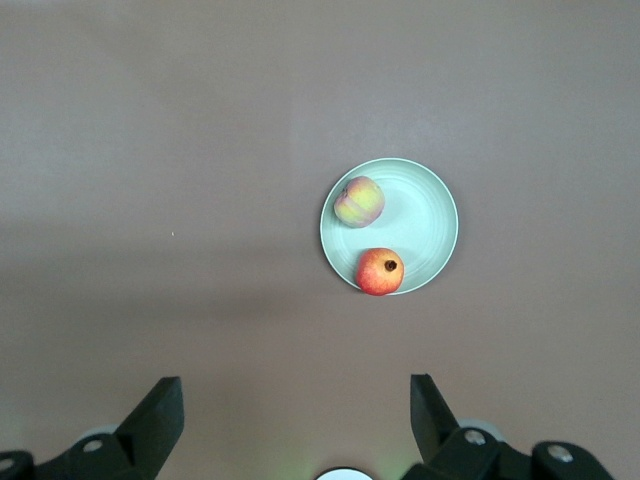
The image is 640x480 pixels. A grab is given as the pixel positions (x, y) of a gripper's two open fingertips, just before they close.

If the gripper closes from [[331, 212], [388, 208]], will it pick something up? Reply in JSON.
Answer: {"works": true}

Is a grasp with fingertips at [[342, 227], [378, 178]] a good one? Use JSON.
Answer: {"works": true}

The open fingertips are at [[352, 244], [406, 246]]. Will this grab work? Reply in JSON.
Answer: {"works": false, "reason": "slips"}

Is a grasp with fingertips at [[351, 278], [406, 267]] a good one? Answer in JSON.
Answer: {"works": true}

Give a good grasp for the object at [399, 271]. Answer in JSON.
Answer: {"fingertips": [[353, 284], [403, 258]]}

